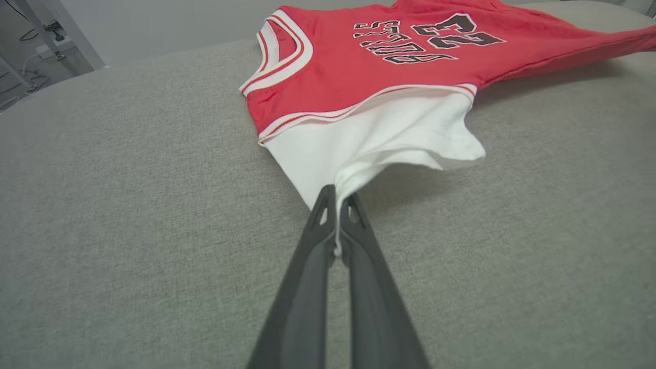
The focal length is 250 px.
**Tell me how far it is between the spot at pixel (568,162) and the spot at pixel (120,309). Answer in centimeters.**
about 31.9 cm

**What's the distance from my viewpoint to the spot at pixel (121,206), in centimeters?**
about 17.4 cm

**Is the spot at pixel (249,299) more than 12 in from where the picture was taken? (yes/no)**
no

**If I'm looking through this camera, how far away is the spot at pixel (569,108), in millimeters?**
about 221 mm

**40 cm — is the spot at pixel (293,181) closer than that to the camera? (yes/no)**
yes

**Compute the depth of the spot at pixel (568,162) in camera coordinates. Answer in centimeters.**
about 18.7 cm

